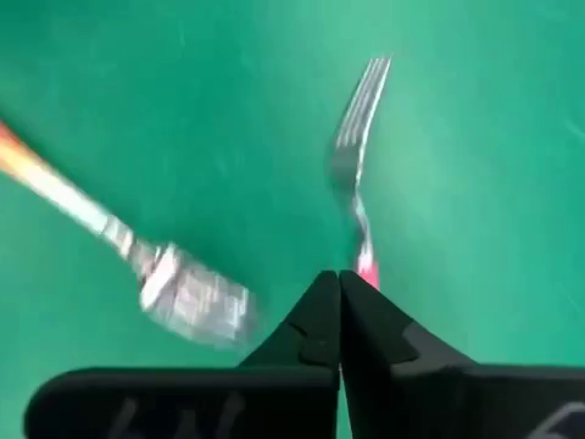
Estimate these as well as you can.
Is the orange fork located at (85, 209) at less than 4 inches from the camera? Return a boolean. false
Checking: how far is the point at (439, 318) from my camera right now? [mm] 195 millimeters
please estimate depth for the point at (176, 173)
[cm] 20.4 centimeters
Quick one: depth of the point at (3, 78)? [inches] 8.3 inches
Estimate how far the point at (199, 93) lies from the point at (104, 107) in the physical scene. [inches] 2.0 inches
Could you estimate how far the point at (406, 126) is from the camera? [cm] 19.1 centimeters
